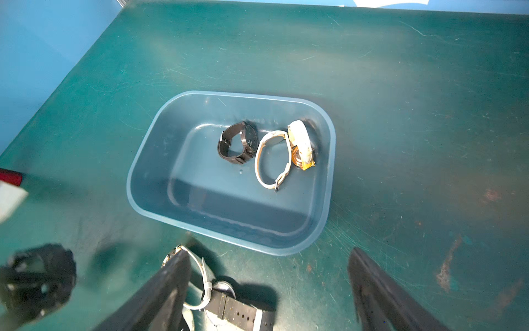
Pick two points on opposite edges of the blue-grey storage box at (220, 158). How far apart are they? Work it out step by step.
Real size ≈ 23.8 cm
Edges: (144, 138), (331, 188)
Size in pixels = sqrt((331 - 144)^2 + (188 - 138)^2) = 194 px
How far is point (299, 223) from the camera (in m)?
0.239
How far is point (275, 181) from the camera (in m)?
0.263
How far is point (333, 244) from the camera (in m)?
0.225
